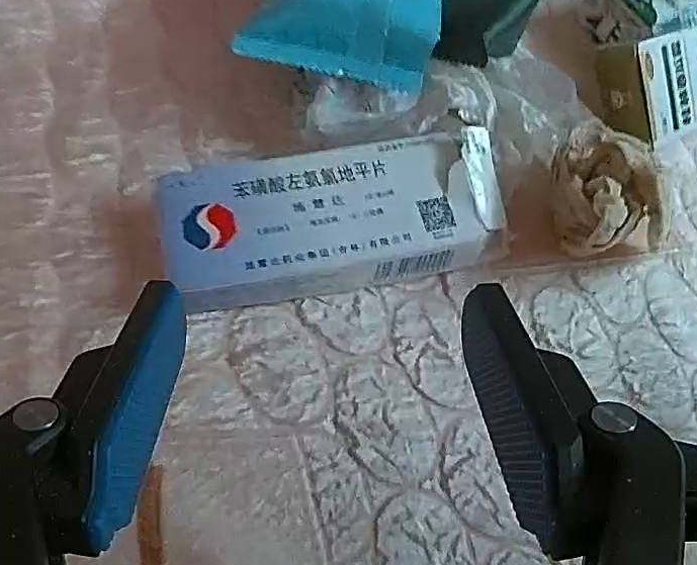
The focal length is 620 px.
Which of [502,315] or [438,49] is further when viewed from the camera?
[438,49]

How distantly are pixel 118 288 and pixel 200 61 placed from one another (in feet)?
0.374

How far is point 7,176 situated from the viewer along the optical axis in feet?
0.690

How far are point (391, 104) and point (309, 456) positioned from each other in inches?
5.16

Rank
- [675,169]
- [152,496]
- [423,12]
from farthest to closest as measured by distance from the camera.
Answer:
[675,169] > [423,12] > [152,496]

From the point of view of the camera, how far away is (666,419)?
21.2 cm

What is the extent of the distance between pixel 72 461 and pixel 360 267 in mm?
140

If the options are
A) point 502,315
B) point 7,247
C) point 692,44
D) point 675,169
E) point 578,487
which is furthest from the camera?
point 675,169

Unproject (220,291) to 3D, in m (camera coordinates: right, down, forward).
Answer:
(-0.040, 0.003, 0.193)

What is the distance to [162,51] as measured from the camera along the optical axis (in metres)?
0.253

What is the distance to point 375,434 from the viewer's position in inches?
7.66

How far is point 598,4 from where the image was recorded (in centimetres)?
29.9

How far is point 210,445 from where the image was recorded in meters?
0.183

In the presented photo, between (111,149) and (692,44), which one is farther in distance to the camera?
(692,44)

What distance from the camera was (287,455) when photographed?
187 millimetres

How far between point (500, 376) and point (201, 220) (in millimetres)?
128

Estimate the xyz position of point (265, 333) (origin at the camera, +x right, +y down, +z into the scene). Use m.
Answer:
(-0.027, 0.017, 0.204)

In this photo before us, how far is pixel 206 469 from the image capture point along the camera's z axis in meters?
0.180

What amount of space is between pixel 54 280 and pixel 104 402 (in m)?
0.131

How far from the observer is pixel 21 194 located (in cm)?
20.8

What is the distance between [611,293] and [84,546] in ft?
0.712

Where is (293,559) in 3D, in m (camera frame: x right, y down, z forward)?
(-0.015, 0.083, 0.172)
